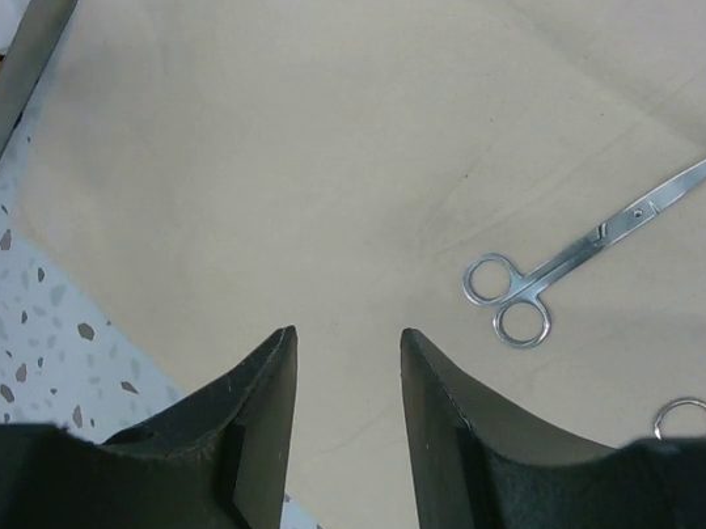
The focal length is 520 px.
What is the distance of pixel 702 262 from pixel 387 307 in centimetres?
15.5

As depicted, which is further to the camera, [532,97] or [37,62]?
[37,62]

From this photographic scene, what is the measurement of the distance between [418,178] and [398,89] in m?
0.048

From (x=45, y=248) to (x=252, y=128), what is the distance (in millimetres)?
221

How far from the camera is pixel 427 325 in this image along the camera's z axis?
0.941 ft

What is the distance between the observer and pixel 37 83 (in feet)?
1.294

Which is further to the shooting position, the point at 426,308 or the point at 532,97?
the point at 426,308

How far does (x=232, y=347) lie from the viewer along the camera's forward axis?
0.346 m

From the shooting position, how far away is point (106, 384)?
1.339ft

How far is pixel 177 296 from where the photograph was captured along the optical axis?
359 millimetres

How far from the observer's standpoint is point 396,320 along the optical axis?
0.294m

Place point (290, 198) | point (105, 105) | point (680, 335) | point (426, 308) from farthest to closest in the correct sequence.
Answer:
point (105, 105) → point (290, 198) → point (426, 308) → point (680, 335)

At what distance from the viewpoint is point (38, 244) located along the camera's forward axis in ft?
1.363

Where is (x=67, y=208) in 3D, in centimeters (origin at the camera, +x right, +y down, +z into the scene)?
(-22.0, -4.3, 39.5)

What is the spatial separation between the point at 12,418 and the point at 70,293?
160mm

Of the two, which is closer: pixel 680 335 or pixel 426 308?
pixel 680 335

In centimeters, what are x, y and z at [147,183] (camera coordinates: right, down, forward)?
(-14.2, -5.6, 35.7)

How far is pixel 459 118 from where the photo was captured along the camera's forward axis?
0.265 metres

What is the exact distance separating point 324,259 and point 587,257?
0.143m

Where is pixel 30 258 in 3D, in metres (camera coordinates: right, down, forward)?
(-0.268, -0.005, 0.425)

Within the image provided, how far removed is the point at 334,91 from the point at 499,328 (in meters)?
0.159

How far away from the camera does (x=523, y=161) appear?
0.255 m

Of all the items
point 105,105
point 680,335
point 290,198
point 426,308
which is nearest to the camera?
point 680,335
